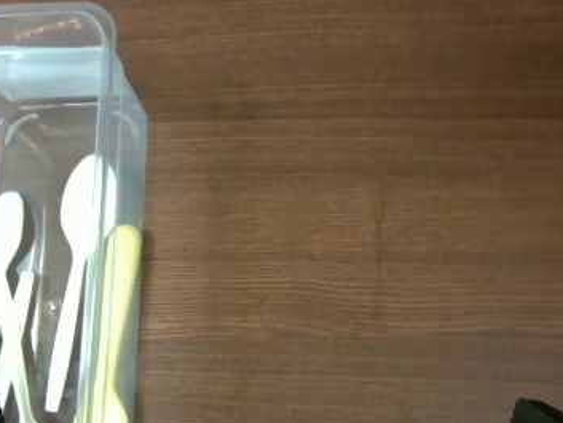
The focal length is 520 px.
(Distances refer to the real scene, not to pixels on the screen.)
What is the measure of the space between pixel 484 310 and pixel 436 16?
8.28 inches

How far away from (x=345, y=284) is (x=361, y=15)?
198 millimetres

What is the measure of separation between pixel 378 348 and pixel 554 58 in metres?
0.236

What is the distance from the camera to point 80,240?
1.125ft

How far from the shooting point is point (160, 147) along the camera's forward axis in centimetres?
36.6

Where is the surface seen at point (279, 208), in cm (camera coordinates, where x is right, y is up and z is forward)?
(-0.1, 0.2, 35.1)

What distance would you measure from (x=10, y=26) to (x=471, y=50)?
302 mm

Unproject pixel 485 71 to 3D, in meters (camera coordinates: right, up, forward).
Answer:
(0.142, 0.098, 0.371)

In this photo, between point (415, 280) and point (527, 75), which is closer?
point (415, 280)

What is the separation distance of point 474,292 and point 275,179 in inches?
5.84

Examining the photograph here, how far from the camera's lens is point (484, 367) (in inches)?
12.63

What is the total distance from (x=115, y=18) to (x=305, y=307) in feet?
0.853

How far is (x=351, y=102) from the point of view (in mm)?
369

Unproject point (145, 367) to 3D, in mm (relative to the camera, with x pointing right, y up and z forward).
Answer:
(-88, -101, 327)

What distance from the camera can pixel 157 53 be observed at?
385mm

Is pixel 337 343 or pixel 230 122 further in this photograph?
pixel 230 122

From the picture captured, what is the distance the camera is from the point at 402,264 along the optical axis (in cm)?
33.8

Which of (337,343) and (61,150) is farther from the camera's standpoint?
(61,150)

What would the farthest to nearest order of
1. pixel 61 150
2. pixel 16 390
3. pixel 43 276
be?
pixel 61 150
pixel 43 276
pixel 16 390

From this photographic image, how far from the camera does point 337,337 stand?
1.076 feet

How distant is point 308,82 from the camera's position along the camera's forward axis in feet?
1.227

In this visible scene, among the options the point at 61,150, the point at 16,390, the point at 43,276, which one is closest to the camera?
the point at 16,390

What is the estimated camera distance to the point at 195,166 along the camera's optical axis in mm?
361
